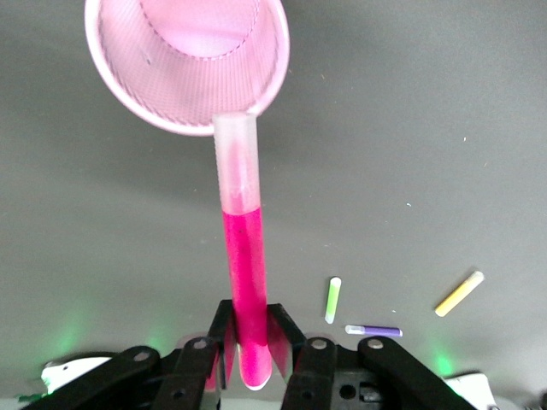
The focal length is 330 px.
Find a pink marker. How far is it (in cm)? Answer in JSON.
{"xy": [236, 149], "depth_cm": 11.0}
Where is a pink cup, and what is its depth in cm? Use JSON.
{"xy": [181, 61], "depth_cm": 22.6}
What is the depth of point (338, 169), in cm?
34.1
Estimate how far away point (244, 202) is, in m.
0.118
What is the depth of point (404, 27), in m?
0.248
